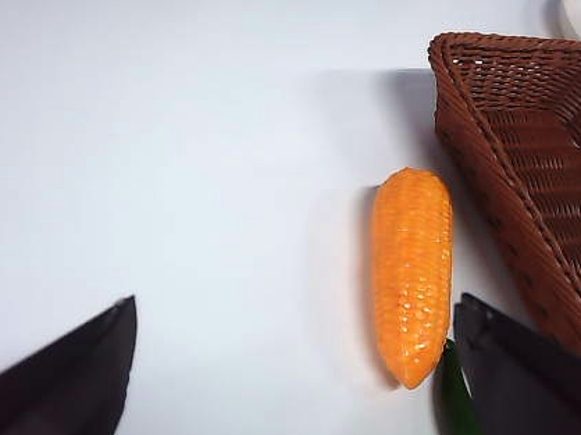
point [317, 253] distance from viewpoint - 386 millimetres
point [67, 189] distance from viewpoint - 352 millimetres
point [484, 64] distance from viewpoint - 467 millimetres
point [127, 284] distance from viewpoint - 333 millimetres
